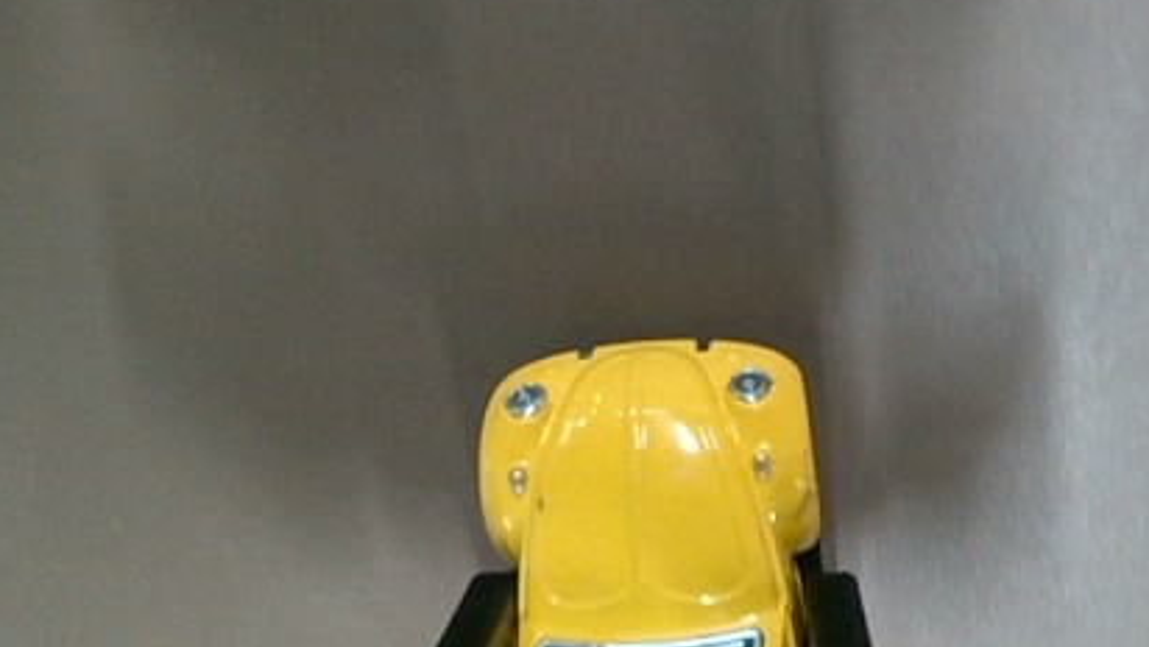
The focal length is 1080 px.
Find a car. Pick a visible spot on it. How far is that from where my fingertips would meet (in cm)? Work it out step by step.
Where the fingertips would meet: at (666, 623), depth ~ 16.4 cm
Car: at (648, 469), depth ~ 13.3 cm
Ahead = object depth - fingertip depth = 13.3 - 16.4 = -3.1 cm
Right of the fingertips ~ 0.0 cm
Down from the fingertips ~ -3.0 cm
Distance = sqrt(ahead**2 + right**2 + down**2) = sqrt((-3.1)**2 + 0.0**2 + (-3.0)**2) = 4.3 cm
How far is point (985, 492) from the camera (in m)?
0.162
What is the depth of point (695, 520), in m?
0.132
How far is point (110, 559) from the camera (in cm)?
17.9
